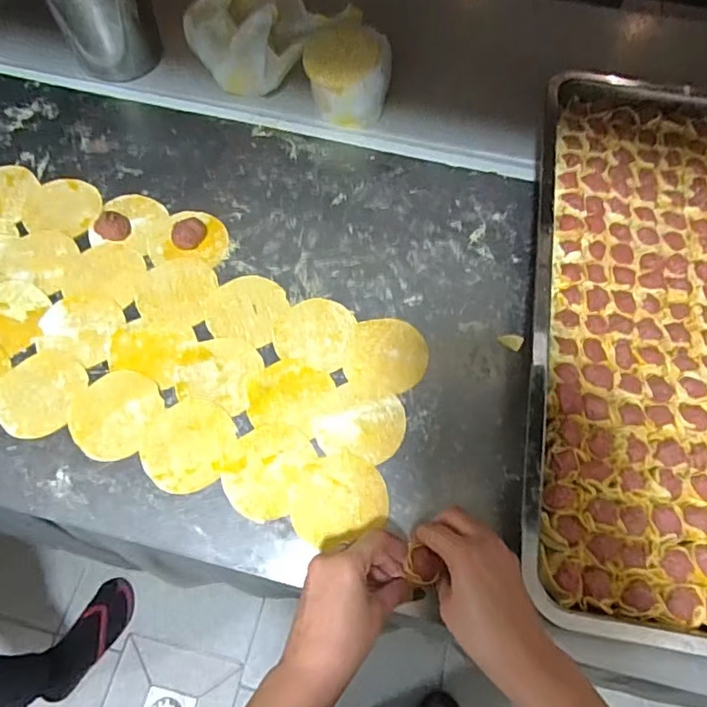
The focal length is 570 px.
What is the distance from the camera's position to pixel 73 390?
1.760 ft

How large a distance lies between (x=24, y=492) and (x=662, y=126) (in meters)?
0.756

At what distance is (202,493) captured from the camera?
0.504 metres

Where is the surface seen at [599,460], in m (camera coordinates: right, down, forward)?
(0.208, 0.090, 0.481)

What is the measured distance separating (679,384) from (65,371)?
573 millimetres

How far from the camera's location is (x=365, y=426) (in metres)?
0.530

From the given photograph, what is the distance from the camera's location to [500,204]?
0.640 m

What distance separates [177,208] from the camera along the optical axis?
629mm

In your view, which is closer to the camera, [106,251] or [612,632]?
[612,632]

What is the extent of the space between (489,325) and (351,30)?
375 mm

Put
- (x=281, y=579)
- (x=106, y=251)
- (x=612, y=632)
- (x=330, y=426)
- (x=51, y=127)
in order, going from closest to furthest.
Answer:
1. (x=612, y=632)
2. (x=281, y=579)
3. (x=330, y=426)
4. (x=106, y=251)
5. (x=51, y=127)

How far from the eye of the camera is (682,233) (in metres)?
0.588

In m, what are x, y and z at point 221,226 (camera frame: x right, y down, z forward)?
(-0.144, -0.138, 0.621)

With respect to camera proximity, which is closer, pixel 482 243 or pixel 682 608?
pixel 682 608

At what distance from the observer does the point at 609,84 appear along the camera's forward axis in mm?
660

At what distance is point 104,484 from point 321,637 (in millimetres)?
242

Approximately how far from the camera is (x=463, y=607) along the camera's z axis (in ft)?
1.282

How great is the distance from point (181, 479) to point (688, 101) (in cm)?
68.7

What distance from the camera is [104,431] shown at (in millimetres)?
522

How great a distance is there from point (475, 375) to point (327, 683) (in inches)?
11.77

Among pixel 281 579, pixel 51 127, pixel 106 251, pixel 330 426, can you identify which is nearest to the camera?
pixel 281 579

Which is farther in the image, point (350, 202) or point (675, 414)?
point (350, 202)

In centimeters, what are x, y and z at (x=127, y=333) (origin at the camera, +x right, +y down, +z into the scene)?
(-22.4, -1.9, 56.4)
